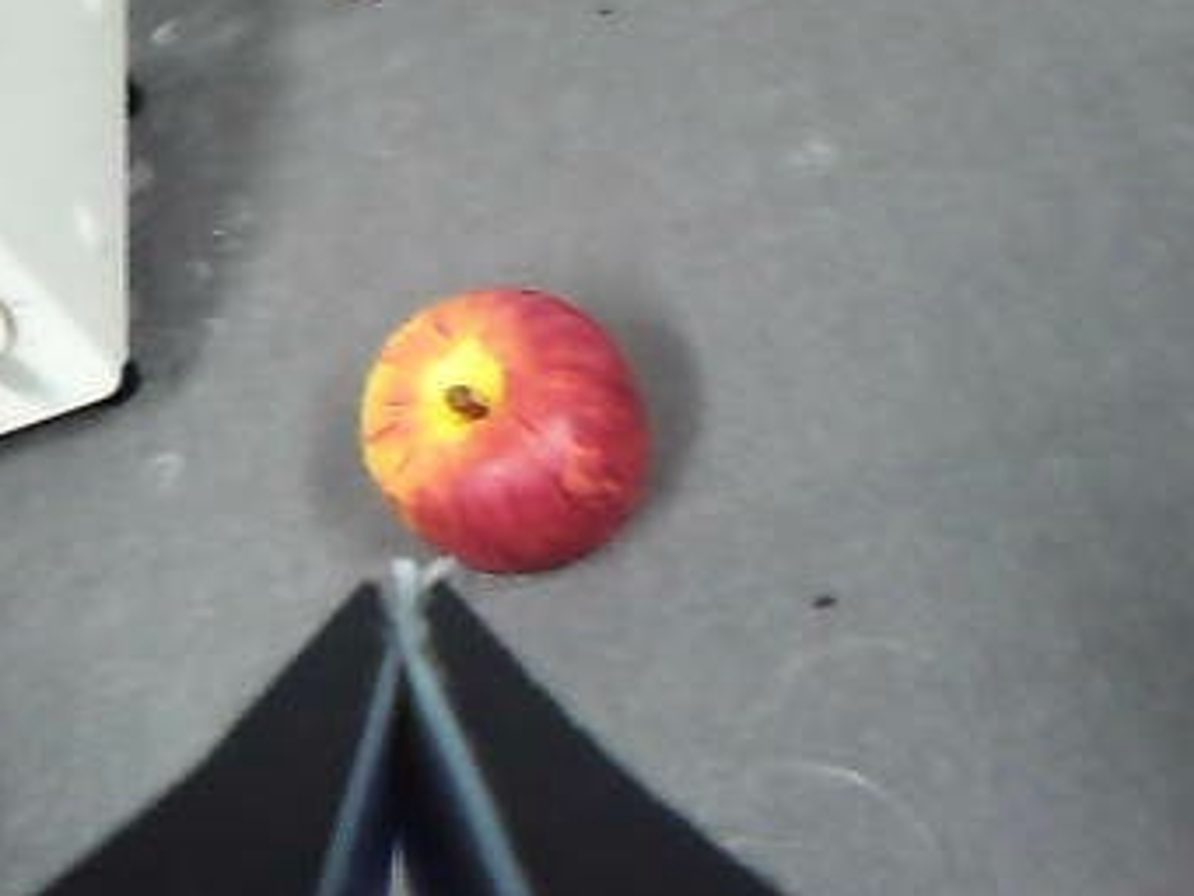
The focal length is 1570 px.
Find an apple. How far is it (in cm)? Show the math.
Location: (502, 428)
Endpoints: (358, 430), (649, 430)
Apparent span = 649 - 358 = 291 px
Actual span ≈ 7.6 cm
Distance = focal length × actual span / apparent span = 1570 × 7.6 / 291 = 41.0 cm
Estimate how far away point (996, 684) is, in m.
0.370
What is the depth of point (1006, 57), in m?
0.481
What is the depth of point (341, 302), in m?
0.518
